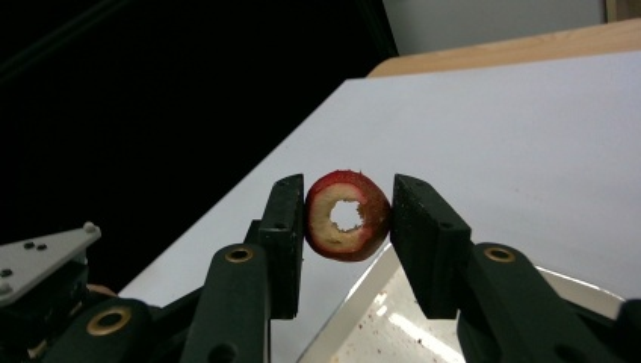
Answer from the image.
Q1. Next: depth of the surface at (24,62) minus depth of the surface at (478,256). Roughly is fine.
A1. About 38 inches.

Q2. Next: depth of the surface at (436,120) minus depth of the surface at (365,313). Roughly is fine.
A2. About 5 inches.

Q3. Next: depth of the surface at (442,34) minus depth of the tray at (356,310). Roughly is fine.
A3. About 54 inches.

Q4. Next: depth of the surface at (504,138) minus depth of the surface at (363,304). Roughly is fine.
A4. About 2 inches.

